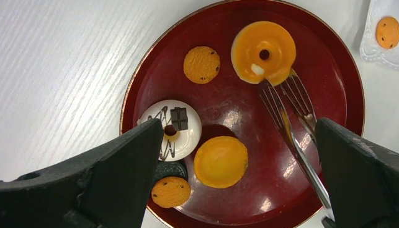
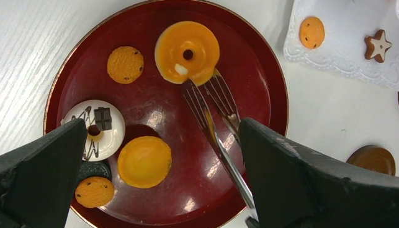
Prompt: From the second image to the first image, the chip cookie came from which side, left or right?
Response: left

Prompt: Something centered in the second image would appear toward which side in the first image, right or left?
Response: right

